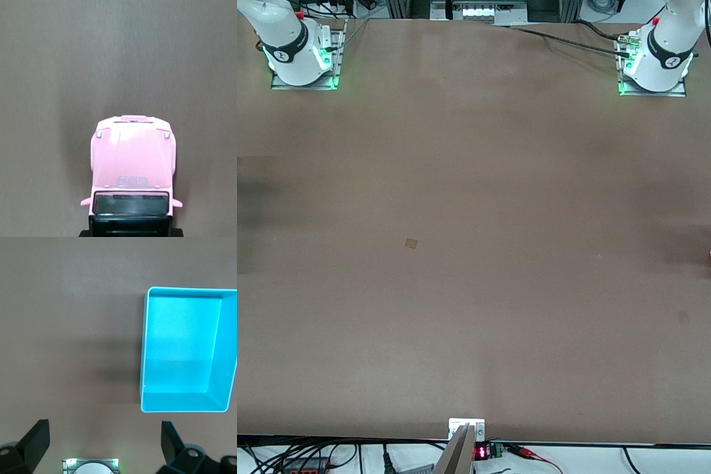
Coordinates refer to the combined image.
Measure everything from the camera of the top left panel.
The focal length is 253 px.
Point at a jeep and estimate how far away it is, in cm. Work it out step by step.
Position in the image: (133, 167)
Edges: (131, 115), (131, 214)
Size in the image = 214 − 115 = 99 px
Actual size ≈ 5.7 cm
Depth = focal length × actual size / size in the image = 253 × 5.7 / 99 = 14.6 cm
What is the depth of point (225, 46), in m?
0.167
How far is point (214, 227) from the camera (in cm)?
18.0
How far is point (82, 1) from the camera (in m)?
0.163
